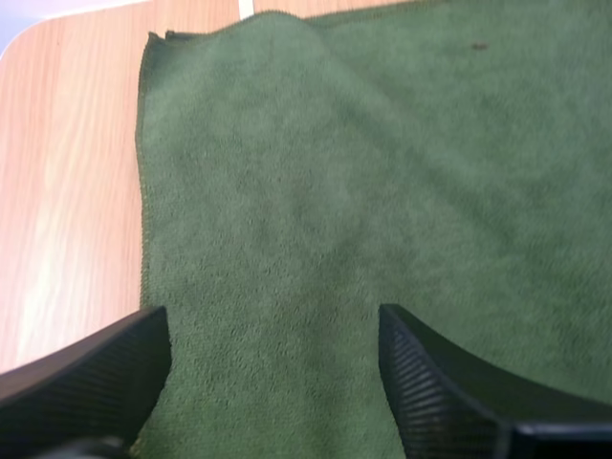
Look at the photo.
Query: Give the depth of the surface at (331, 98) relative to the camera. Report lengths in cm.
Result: 26.6cm
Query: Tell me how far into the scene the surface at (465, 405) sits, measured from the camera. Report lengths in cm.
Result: 6.1cm
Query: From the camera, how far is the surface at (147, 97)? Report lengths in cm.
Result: 29.0cm
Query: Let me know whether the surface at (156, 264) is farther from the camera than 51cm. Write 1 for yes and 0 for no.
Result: 0
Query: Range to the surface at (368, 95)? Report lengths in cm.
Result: 26.3cm
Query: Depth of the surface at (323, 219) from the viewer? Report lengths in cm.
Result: 23.4cm
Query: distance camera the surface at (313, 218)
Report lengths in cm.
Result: 23.5cm
